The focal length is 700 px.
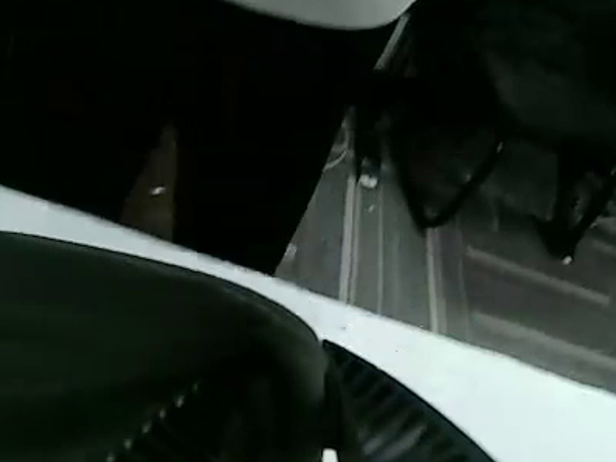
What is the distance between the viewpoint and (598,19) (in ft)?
6.71

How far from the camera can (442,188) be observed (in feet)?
7.07

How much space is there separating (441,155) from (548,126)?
0.57 meters

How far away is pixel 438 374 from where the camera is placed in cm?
54.5

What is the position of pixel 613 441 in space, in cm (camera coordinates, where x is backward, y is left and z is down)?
(-55.9, -25.0, 17.2)

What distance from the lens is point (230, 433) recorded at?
10.4 cm

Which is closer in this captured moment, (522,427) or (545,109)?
(522,427)

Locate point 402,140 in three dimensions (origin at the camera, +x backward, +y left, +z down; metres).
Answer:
(-2.266, -0.307, -0.294)

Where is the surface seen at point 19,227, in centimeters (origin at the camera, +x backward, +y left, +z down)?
(-50.5, 20.3, -0.2)

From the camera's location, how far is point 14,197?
0.52 metres

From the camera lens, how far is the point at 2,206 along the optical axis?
0.51m

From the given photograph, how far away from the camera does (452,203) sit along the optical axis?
1.95 meters

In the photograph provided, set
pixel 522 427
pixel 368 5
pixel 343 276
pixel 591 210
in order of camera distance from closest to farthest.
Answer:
pixel 522 427, pixel 368 5, pixel 343 276, pixel 591 210

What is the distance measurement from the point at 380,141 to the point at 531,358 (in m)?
0.85

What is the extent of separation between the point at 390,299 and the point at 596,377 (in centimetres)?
58.4

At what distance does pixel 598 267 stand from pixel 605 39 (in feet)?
2.25

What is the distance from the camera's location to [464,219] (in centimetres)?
207.8

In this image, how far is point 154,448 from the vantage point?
0.10 meters

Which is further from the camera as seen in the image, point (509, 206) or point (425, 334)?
point (509, 206)

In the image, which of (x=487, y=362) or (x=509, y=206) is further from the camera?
(x=509, y=206)

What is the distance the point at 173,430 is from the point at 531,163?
98.24 inches

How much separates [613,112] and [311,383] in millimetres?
2039

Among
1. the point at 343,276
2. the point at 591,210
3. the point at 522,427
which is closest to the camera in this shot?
the point at 522,427
